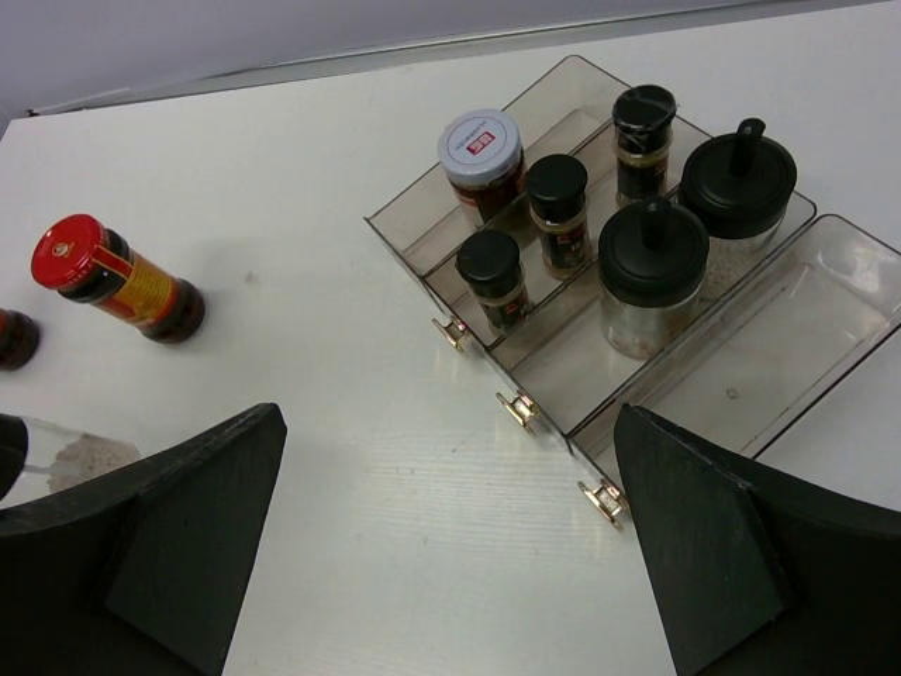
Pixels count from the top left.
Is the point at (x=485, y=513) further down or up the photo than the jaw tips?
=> Down.
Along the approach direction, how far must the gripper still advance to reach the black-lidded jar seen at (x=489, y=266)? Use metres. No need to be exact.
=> 0.18 metres.
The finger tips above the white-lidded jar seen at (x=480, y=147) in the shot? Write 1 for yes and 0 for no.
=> 0.
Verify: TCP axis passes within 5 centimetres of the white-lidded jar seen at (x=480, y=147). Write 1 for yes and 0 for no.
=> 0
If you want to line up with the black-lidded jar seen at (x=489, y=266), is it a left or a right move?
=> Right.
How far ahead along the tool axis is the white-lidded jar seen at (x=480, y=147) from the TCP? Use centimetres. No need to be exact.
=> 28 centimetres.
